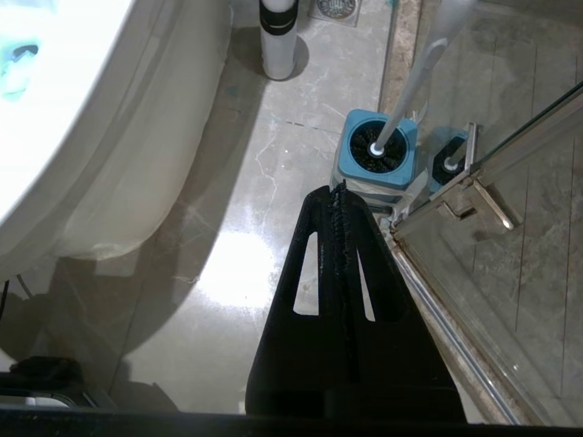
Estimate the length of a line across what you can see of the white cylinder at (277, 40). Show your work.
Physical size ≈ 5.6 cm
Edges: (262, 40), (296, 40)
Size in the image = 296 - 262 = 34 px
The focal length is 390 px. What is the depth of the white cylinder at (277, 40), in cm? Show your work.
Depth = focal length * physical size / size in the image = 390 * 5.6 / 34 = 64.2 cm
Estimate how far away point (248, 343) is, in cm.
63.1
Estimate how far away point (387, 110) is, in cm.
69.1
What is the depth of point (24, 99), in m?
0.274
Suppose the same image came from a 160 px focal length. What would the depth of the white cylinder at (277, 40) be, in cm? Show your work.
Depth = focal length * physical size / size in the image = 160 * 5.6 / 34 = 26.4 cm
